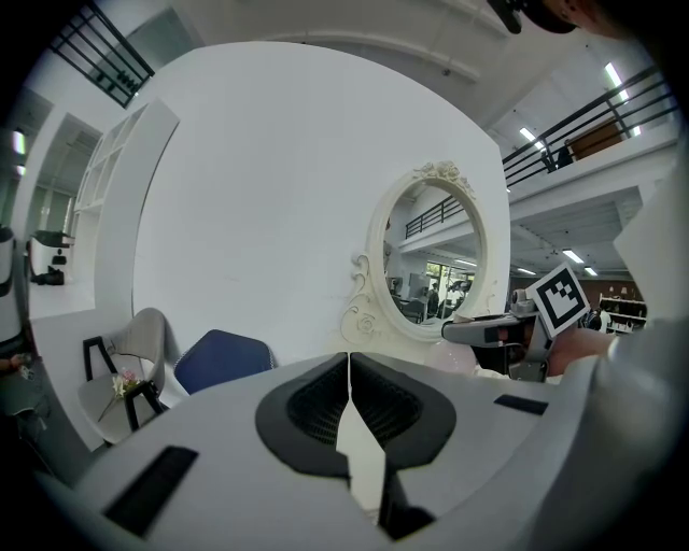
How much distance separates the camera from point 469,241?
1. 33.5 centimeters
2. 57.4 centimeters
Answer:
2
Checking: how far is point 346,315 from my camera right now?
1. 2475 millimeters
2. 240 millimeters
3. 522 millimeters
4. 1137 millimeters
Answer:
3
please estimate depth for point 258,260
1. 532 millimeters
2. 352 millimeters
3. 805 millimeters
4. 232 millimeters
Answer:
1
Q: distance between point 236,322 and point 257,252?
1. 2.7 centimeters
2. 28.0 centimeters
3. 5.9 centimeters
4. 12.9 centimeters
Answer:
2
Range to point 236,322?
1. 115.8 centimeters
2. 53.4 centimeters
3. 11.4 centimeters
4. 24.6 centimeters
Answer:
2
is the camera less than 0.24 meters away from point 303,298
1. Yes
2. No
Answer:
2
